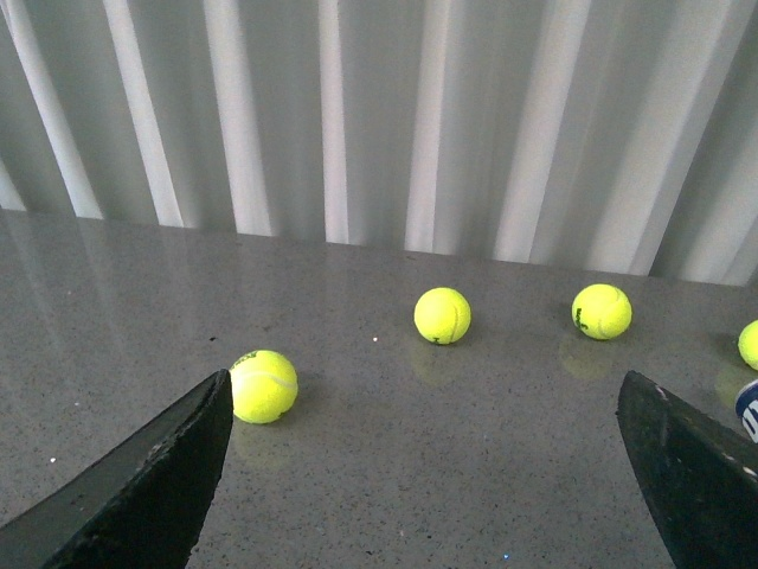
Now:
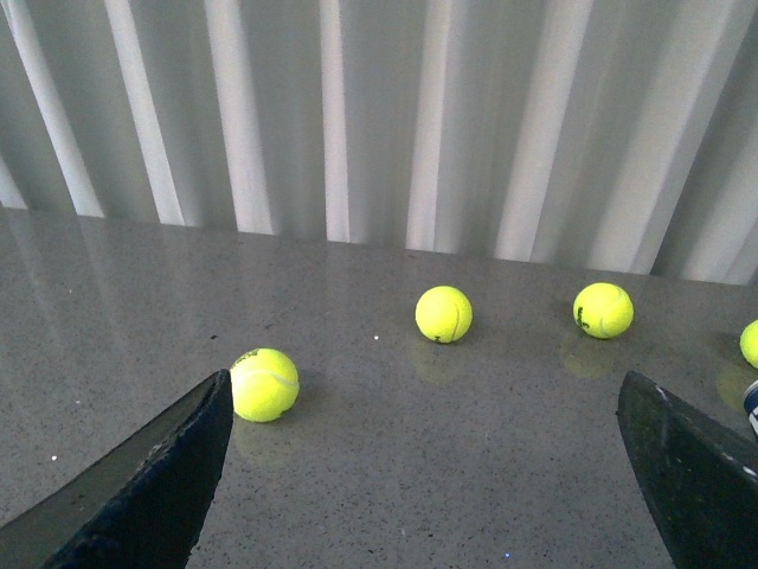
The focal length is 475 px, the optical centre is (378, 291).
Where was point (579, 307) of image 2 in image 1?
[578, 308]
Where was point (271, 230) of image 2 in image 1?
[270, 231]
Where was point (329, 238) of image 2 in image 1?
[328, 240]
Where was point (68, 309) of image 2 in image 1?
[67, 311]
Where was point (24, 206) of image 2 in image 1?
[23, 208]
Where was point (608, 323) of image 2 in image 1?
[606, 324]
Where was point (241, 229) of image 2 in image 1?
[239, 230]
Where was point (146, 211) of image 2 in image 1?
[145, 213]
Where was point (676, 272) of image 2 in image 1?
[675, 273]
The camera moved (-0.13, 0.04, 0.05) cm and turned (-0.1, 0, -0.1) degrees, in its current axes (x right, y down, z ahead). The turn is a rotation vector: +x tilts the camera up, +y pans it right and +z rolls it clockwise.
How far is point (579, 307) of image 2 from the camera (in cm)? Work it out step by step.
Same point in image 1: (578, 308)
Lens distortion: small
Corrected for the turn = (578, 308) rotated by (0.1, 0, 0.1) degrees = (578, 308)
Shift in x = 578 - 579 = -1 px, too small to triangulate
Depth ~ 58.5 cm
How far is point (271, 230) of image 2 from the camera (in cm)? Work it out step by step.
Same point in image 1: (270, 231)
Lens distortion: small
Corrected for the turn = (270, 231) rotated by (0.1, 0, 0.1) degrees = (270, 230)
Shift in x = 270 - 271 = -1 px, too small to triangulate
Depth ~ 79.5 cm
